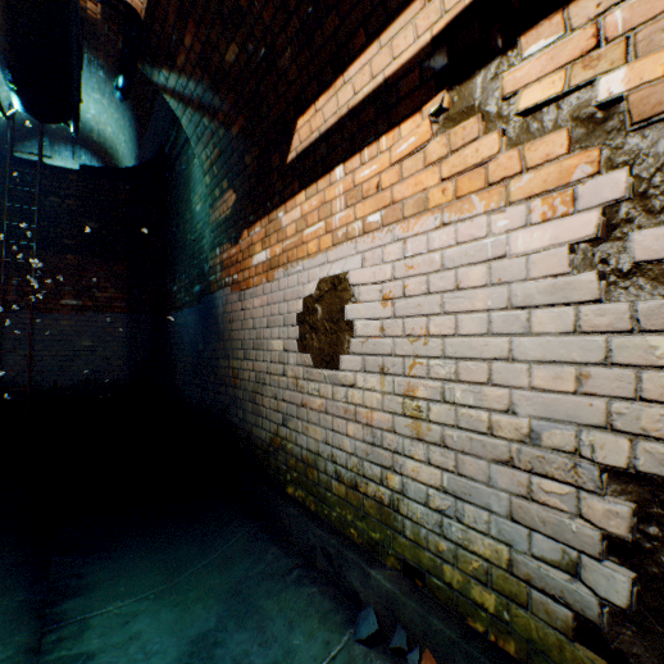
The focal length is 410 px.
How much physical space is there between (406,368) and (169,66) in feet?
11.7

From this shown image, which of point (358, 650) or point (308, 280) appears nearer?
point (358, 650)

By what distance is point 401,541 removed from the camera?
1.93 metres

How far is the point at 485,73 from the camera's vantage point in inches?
61.6

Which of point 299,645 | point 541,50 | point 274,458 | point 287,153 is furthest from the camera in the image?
point 274,458

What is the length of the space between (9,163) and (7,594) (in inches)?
274

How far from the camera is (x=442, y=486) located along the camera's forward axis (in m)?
1.73

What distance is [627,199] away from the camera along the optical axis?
1.18 metres

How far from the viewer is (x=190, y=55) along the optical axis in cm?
336

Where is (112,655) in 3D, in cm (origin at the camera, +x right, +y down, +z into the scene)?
(-114, 167, 206)

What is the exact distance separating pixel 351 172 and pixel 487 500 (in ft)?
5.77

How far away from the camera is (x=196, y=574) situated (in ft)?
8.64

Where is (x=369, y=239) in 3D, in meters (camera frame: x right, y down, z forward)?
(0.19, -0.49, 2.18)

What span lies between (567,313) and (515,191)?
47 cm

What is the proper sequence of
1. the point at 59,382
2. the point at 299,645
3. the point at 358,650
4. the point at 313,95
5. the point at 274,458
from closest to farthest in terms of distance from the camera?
the point at 358,650 < the point at 299,645 < the point at 313,95 < the point at 274,458 < the point at 59,382

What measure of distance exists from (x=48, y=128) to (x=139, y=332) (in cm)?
1247

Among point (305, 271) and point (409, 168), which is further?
point (305, 271)

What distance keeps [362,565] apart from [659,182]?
6.25ft

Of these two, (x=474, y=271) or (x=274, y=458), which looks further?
(x=274, y=458)

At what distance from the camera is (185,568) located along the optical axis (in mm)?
2732

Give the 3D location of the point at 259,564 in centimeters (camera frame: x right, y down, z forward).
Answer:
(-45, 144, 251)

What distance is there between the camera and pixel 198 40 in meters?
3.18

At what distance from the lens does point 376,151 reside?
2.12 metres
